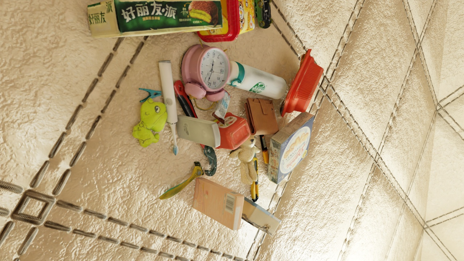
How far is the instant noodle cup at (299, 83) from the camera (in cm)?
101.4
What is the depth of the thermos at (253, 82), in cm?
90.7
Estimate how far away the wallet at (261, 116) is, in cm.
95.8
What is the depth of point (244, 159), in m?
0.913
